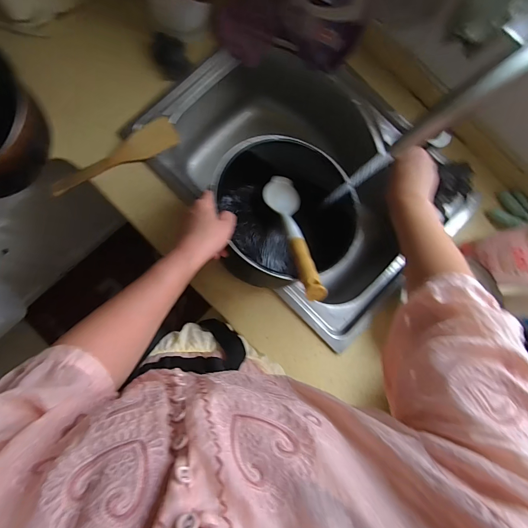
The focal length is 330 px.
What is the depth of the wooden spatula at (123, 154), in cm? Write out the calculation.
Endpoints: (52, 193), (174, 127)
True size ≈ 25.6 cm
Size in the image = √((174 - 52)² + (193 - 127)²) = 139 px
Distance from the camera = focal length × true size / size in the image = 330 × 25.6 / 139 = 60.8 cm
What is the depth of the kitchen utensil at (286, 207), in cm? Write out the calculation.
Endpoints: (272, 177), (325, 297)
True size ≈ 20.8 cm
Size in the image = √((325 - 272)² + (297 - 177)²) = 131 px
Distance from the camera = focal length × true size / size in the image = 330 × 20.8 / 131 = 52.4 cm
